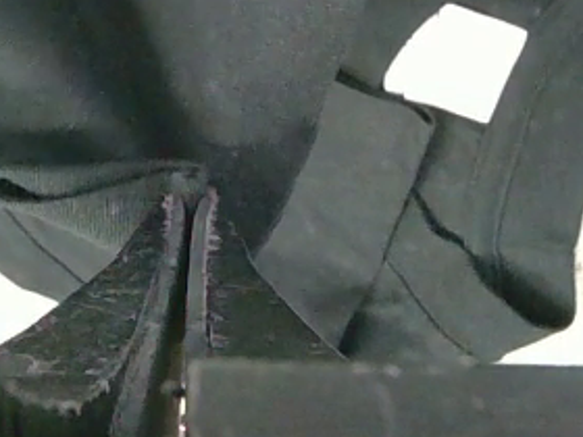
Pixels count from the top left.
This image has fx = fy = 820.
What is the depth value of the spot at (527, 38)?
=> around 21.8 centimeters
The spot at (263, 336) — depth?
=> around 8.6 centimeters
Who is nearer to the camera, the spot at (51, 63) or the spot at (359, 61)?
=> the spot at (51, 63)
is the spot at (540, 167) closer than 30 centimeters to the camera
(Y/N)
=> Y
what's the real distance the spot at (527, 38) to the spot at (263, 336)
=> around 15.9 centimeters
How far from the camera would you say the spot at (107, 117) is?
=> around 17.9 centimeters
